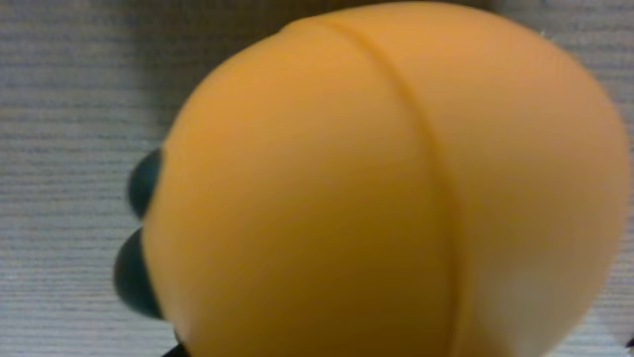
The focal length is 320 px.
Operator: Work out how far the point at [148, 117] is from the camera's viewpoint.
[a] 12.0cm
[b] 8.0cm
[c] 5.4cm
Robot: b
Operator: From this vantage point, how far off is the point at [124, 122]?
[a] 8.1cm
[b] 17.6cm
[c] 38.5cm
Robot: a
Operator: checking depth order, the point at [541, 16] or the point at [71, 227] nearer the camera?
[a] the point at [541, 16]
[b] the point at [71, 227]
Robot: a
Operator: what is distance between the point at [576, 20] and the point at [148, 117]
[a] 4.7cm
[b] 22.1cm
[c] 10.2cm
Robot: c
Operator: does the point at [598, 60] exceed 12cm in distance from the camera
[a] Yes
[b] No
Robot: b
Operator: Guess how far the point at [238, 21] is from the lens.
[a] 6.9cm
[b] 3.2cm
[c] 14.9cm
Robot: a
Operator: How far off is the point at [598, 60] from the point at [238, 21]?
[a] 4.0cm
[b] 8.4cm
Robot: b
